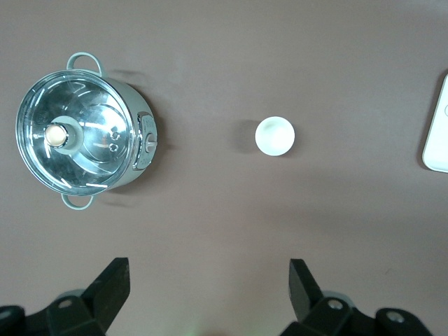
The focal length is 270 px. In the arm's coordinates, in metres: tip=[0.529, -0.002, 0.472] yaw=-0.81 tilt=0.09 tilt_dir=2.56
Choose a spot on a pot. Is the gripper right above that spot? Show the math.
Pot: pixel (81, 129)
Spot straight below the gripper: (240, 175)
Offset right in the picture: about -0.281 m
Offset up in the picture: about 0.108 m
Picture right, in the arm's axes = (cos(yaw), sin(yaw)) = (cos(-0.81), sin(-0.81)) = (0.689, -0.724)
Picture up, in the arm's axes = (-sin(yaw), cos(yaw)) = (0.724, 0.689)
Move = offset right * picture right + offset up * picture up = -0.281 * (0.689, -0.724) + 0.108 * (0.724, 0.689) = (-0.115, 0.278) m
Goal = tip + move = (0.529, -0.002) + (-0.115, 0.278) = (0.414, 0.276) m
Distance to move = sqrt((-0.115)^2 + 0.278^2) = 0.301 m
Lined up (within 0.02 m)? 0.301 >= 0.02, so no
